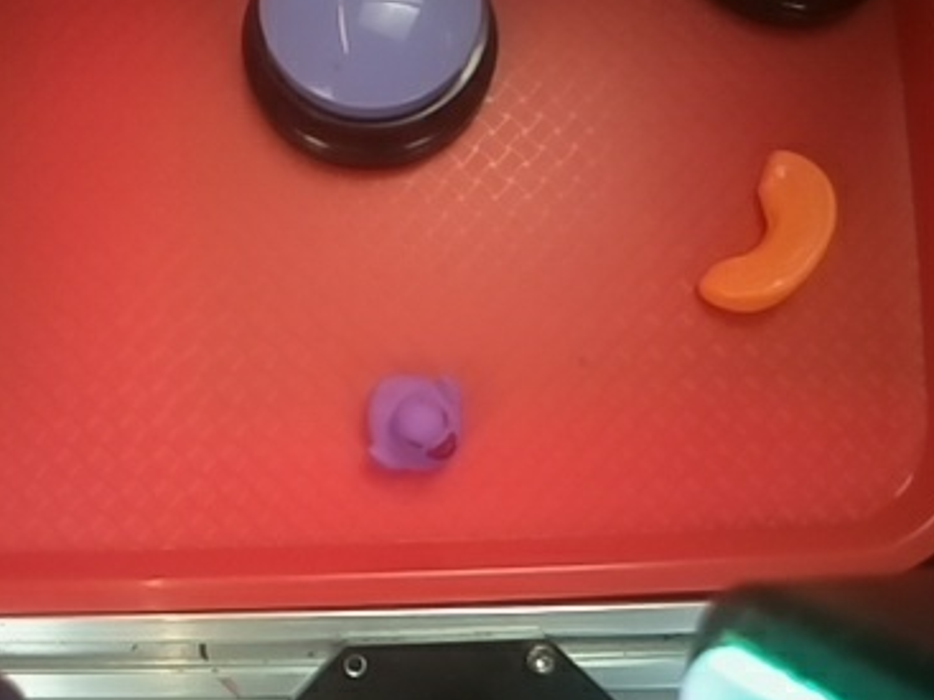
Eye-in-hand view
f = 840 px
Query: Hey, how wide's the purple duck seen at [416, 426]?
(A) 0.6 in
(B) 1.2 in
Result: B
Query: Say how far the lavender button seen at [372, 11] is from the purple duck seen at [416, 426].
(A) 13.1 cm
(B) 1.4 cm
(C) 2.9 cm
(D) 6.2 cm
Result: A
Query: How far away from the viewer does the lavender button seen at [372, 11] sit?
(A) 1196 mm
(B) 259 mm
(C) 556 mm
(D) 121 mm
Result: B
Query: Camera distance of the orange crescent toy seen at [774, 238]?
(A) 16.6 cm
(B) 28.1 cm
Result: B
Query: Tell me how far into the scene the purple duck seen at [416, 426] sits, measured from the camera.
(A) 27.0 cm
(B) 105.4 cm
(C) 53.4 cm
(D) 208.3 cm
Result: A
